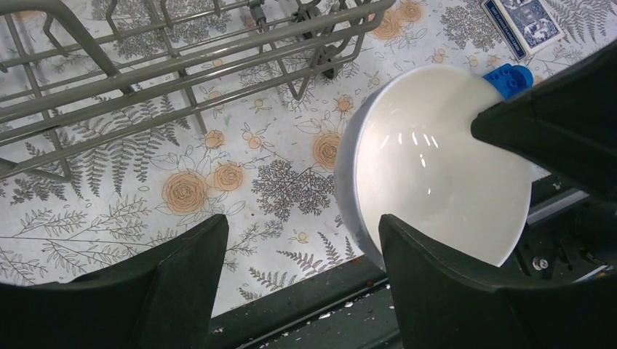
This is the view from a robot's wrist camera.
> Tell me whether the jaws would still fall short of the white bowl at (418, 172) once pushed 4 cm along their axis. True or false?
true
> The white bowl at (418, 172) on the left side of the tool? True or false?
false
